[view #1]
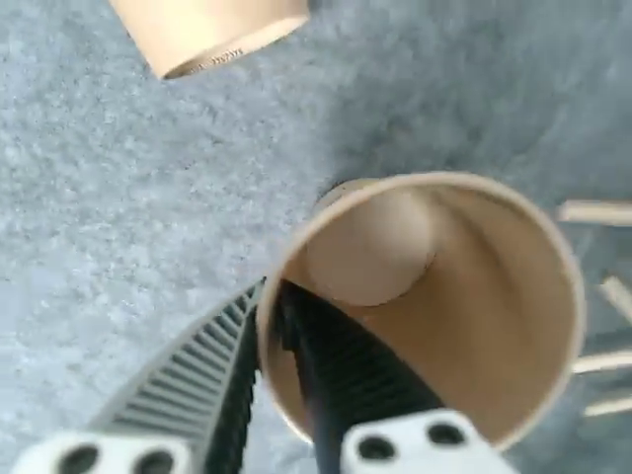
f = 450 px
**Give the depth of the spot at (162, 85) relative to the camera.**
16.3 centimetres

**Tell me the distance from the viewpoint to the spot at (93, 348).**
20.0 centimetres

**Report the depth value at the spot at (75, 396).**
21.0 centimetres

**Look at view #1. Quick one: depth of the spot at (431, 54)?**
16.5 centimetres

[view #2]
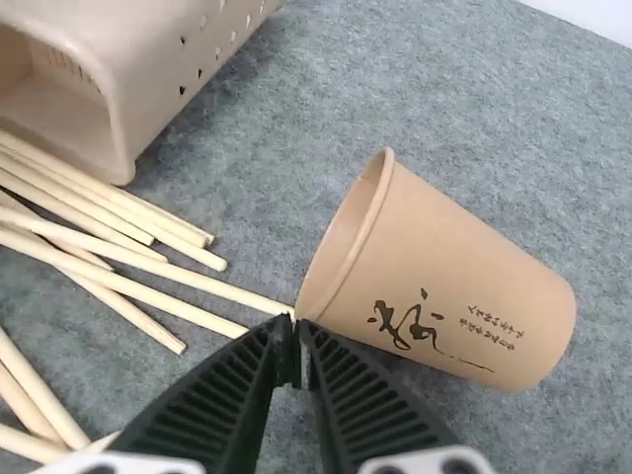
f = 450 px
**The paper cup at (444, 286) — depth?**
12.9 centimetres

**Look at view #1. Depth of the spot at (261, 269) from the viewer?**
18.6 centimetres

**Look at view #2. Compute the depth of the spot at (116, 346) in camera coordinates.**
15.5 centimetres

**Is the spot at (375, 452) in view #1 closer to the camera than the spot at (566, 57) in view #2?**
yes

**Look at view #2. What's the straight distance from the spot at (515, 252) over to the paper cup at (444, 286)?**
3.1 centimetres

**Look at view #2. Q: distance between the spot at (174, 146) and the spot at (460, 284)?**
11.9 centimetres

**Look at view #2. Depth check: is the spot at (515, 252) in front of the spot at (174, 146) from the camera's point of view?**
yes

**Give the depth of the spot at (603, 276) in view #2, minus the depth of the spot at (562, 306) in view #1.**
7.6 centimetres

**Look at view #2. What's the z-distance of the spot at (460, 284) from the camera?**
12.9 centimetres

